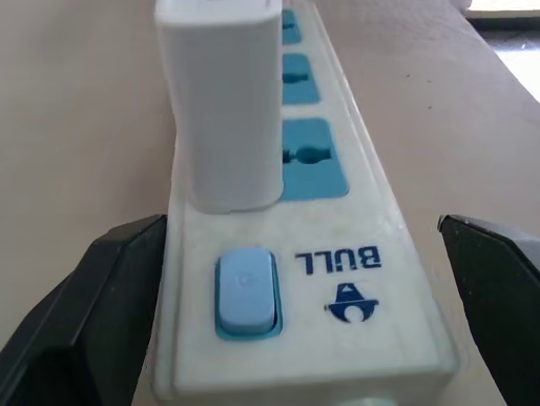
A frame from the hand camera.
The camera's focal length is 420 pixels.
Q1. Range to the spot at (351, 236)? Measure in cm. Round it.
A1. 10 centimetres.

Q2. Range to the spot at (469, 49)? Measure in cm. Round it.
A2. 23 centimetres.

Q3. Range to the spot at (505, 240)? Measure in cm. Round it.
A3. 8 centimetres.

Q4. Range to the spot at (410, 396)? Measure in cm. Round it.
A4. 8 centimetres.

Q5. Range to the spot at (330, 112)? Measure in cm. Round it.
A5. 13 centimetres.

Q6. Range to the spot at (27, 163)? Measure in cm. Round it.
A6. 16 centimetres.

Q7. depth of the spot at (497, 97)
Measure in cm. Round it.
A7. 20 centimetres.

